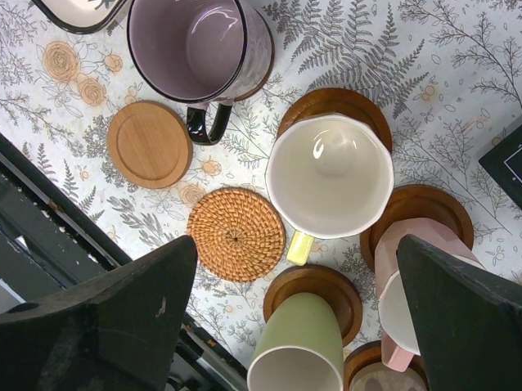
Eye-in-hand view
How far forward is the light green cup @ [296, 364], measured from the fingertips along where the gripper points in mm? 12 mm
so is the glossy patterned cup @ [200, 39] left of the tool tip or what Yes
how far till the fingertips are even with the glossy patterned cup @ [200, 39]
Measure in mm. 241 mm
